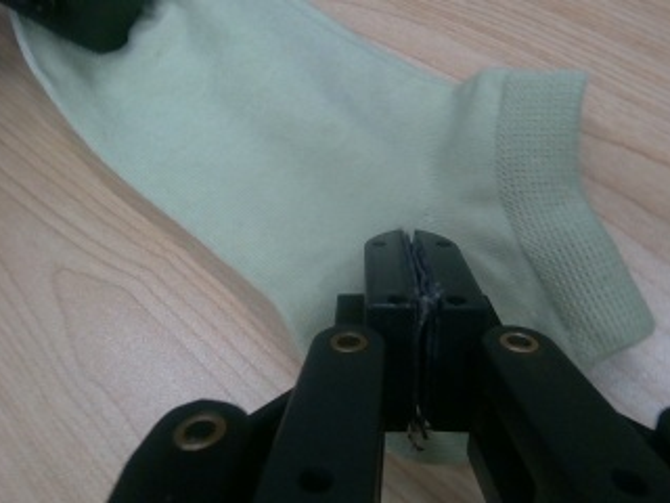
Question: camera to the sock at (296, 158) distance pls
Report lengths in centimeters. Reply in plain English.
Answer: The range from the camera to the sock at (296, 158) is 13.0cm.

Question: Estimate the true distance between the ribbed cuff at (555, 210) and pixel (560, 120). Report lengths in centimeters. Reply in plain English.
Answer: As the crow flies, the ribbed cuff at (555, 210) to pixel (560, 120) is 2.2cm.

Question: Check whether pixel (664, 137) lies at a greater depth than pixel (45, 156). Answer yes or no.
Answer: no

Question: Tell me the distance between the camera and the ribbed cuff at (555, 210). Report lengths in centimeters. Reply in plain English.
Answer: Along the camera's viewing axis, the ribbed cuff at (555, 210) is 9.9cm out.

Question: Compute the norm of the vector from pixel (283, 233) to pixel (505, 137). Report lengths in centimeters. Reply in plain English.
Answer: Pixel (505, 137) lies at a distance from pixel (283, 233) of about 6.0cm.

